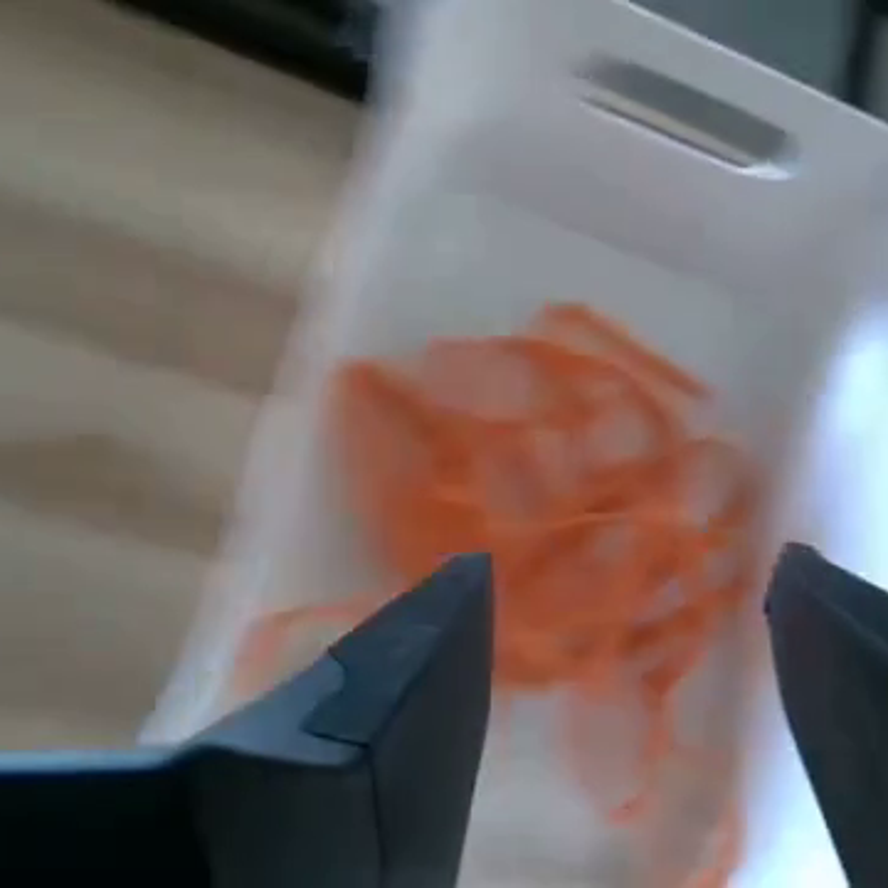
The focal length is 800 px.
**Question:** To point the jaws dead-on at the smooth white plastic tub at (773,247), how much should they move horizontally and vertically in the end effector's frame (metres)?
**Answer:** Move 0.049 m right and 0.028 m up.

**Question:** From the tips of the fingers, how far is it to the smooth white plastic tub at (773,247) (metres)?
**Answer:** Something like 0.151 m.

